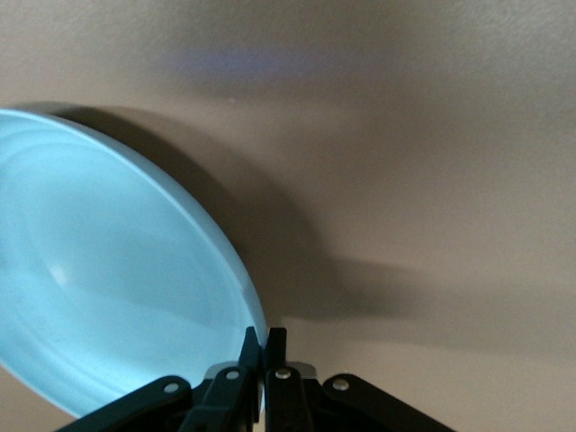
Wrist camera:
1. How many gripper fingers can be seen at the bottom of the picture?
Two gripper fingers can be seen.
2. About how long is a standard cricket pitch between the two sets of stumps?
A cricket pitch is about 20 metres (22 yards) long between the stumps.
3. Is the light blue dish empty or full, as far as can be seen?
It looks empty.
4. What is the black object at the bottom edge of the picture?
A robot gripper
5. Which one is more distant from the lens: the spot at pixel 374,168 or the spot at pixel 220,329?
spot at pixel 220,329
